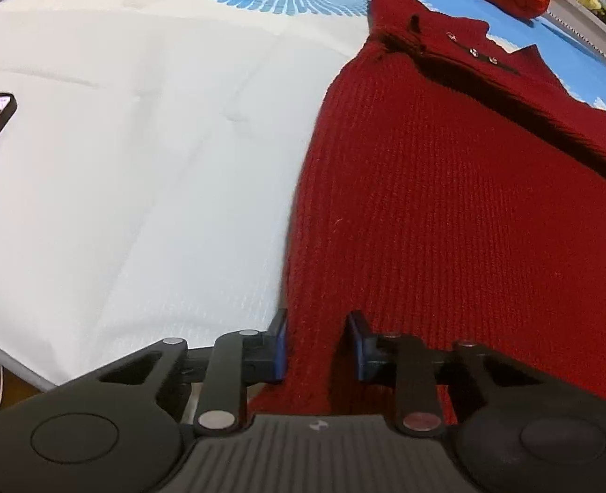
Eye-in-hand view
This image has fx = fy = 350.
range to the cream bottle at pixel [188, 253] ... Not in this picture
the red sweater at pixel [463, 222] depth value ... 21.0 cm
pixel [509, 175] to pixel [400, 251] dist ... 14.8 cm
